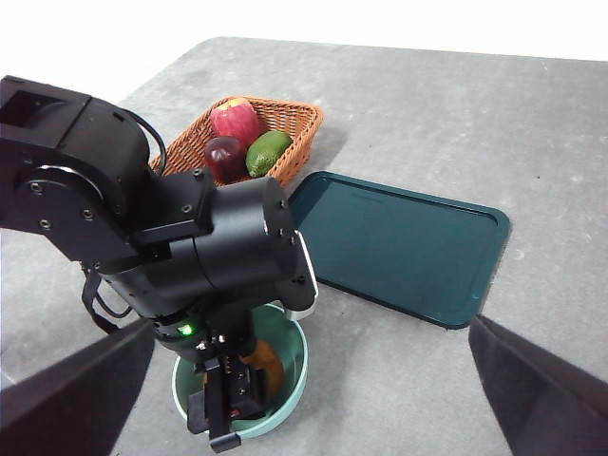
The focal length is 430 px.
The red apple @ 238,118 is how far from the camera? About 610 mm.
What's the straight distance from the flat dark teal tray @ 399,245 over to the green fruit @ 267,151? My estimate is 216 mm.
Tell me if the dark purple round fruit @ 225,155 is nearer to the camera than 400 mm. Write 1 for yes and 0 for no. 0
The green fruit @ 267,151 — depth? About 568 mm.
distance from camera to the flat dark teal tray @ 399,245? Close to 484 mm.
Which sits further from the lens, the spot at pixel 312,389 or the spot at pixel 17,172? Looks like the spot at pixel 312,389.
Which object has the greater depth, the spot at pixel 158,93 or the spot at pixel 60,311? I'd go with the spot at pixel 158,93.
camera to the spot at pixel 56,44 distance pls It's about 865 mm away.
